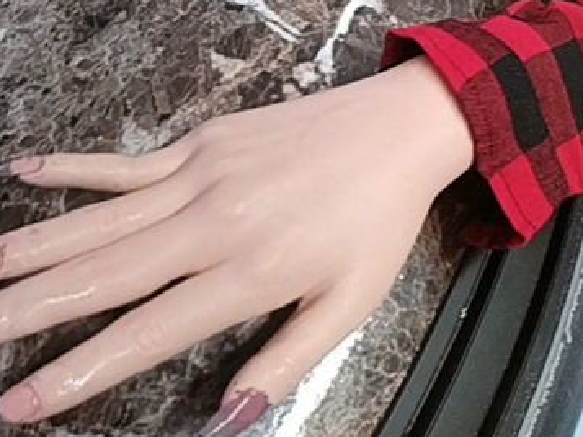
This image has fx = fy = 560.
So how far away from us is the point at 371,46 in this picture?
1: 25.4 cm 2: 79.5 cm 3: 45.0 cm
1

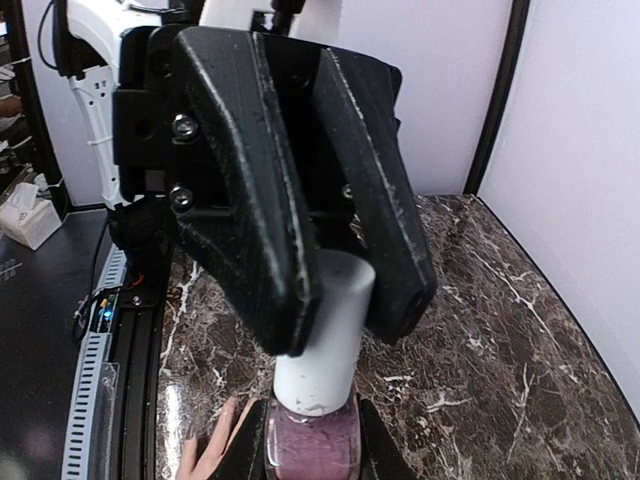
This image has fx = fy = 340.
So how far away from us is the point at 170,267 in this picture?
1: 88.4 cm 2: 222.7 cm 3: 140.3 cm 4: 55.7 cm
4

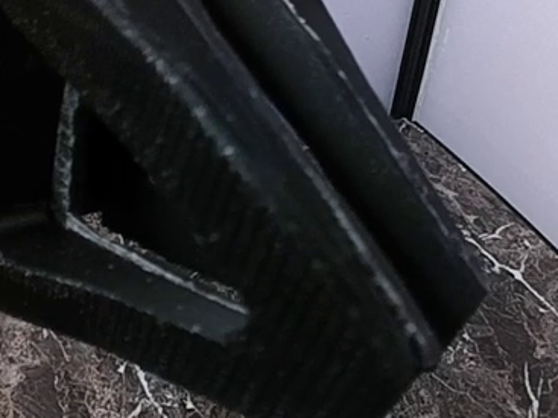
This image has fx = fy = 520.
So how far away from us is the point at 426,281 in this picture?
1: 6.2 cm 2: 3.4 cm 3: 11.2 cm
1

